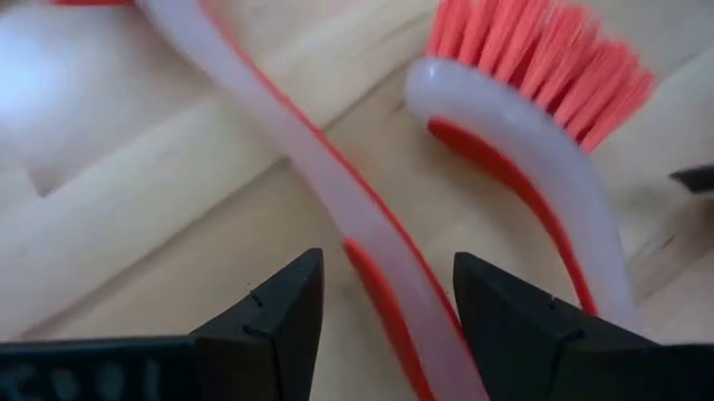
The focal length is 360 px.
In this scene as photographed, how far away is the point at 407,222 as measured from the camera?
128 mm

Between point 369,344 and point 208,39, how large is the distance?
4.96 inches

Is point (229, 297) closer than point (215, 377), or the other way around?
point (215, 377)

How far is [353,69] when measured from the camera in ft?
0.461

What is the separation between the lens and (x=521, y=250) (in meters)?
0.125

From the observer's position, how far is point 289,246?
0.427ft

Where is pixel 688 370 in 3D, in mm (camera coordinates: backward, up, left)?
(-39, -18, -36)

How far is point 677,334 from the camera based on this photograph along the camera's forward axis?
11.6cm

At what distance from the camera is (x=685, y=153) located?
0.416 ft

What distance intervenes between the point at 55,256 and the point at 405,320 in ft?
0.421

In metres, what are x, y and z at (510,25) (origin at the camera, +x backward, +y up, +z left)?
(-0.108, 0.054, -0.046)

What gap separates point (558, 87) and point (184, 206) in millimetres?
132

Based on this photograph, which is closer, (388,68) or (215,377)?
(215,377)

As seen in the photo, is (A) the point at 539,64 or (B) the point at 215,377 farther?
(A) the point at 539,64

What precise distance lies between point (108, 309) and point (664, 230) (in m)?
0.196

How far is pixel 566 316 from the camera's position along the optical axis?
67 millimetres

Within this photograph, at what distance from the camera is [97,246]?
5.18 inches
